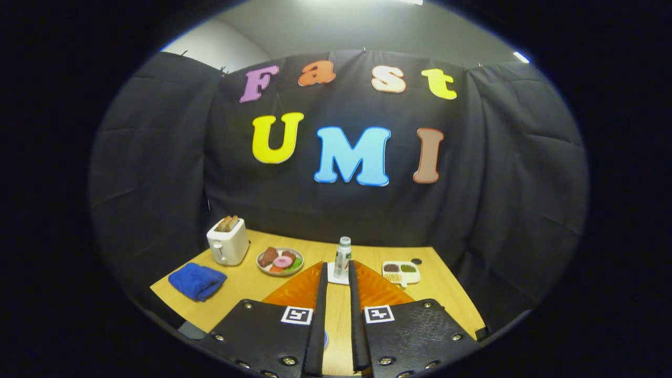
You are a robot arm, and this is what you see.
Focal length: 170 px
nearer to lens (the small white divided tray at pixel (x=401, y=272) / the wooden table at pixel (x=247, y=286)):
the wooden table
